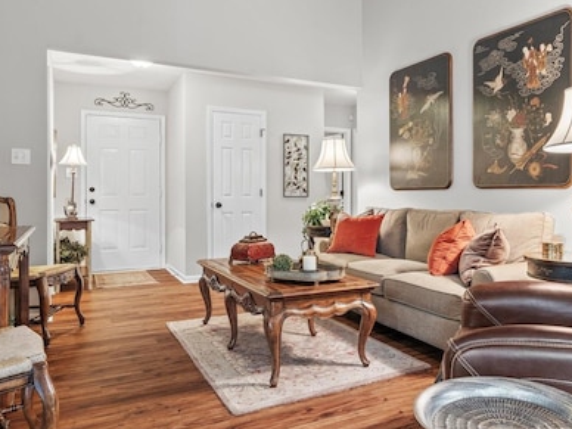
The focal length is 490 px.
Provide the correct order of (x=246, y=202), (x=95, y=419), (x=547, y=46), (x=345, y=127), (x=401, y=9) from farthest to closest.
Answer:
(x=345, y=127), (x=246, y=202), (x=401, y=9), (x=547, y=46), (x=95, y=419)

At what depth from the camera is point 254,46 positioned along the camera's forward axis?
4.81 meters

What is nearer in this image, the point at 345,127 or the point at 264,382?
the point at 264,382

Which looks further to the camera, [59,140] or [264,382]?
[59,140]

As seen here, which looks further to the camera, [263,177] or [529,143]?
[263,177]

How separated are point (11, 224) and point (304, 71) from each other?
2984 mm

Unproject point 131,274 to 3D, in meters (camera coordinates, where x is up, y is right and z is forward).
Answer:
(-0.71, -1.83, 6.15)

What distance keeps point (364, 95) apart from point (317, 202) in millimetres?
1367

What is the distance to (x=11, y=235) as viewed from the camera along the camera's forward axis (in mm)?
2758

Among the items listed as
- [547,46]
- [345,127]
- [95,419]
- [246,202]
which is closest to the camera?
[95,419]

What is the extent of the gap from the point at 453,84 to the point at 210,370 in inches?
116

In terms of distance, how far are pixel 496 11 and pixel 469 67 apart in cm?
46

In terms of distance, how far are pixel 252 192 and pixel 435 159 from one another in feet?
8.20

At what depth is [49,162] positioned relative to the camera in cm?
422

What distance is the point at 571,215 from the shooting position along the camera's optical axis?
310cm

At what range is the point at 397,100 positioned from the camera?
4711 millimetres

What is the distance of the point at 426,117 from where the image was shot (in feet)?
14.1

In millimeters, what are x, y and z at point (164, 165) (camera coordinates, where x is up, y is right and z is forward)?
(661, -1596, 6672)

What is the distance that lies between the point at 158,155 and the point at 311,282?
448 centimetres

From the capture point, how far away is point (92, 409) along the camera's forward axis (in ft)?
8.01

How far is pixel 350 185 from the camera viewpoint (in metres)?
7.59

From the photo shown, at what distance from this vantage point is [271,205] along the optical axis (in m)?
6.15

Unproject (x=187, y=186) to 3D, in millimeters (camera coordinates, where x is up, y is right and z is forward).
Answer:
(333, -1105, 5734)
